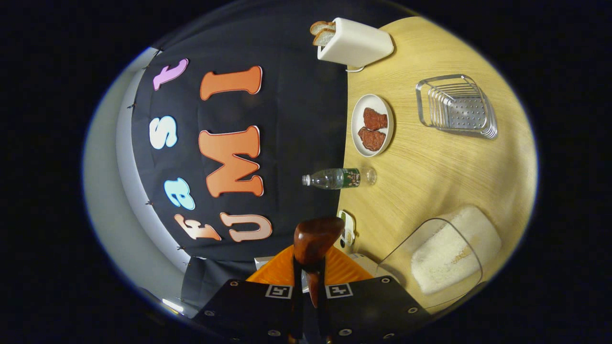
Of point column 347, row 173 and point column 405, row 131, is the latter farther from the camera? Reply YES or NO.
NO
Which of these two is further from the camera: point column 358, row 174, point column 339, row 228?
point column 358, row 174
What depth would a depth sensor at the camera report for point column 323, row 95? Use cm.
59.6 cm
